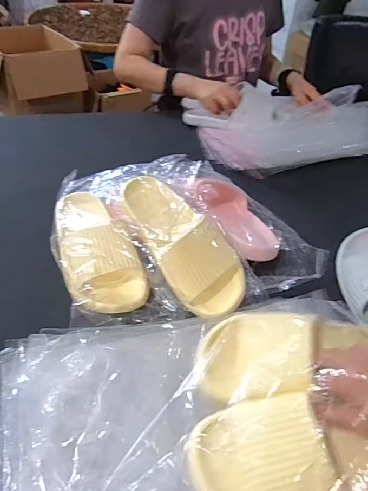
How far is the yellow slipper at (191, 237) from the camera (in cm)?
54.5
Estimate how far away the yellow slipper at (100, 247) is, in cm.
55.6
